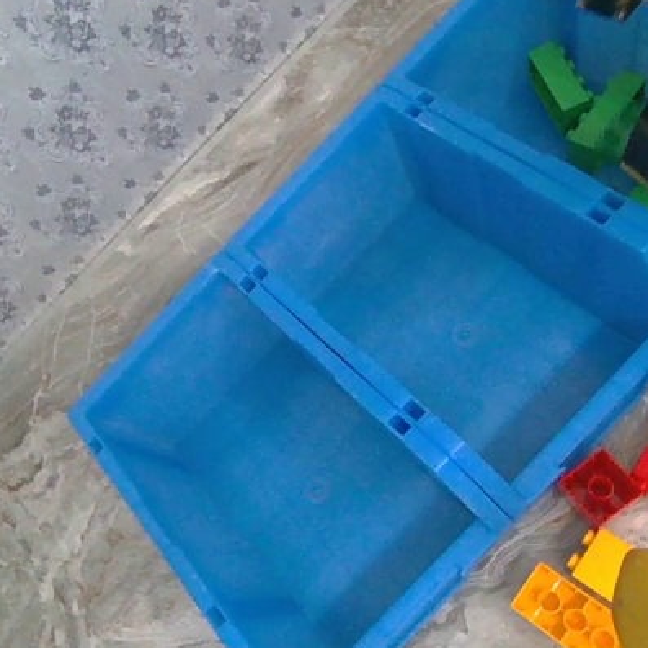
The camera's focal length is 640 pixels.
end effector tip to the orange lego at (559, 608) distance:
329 millimetres.
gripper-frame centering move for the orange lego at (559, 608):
153 millimetres right and 216 millimetres down.
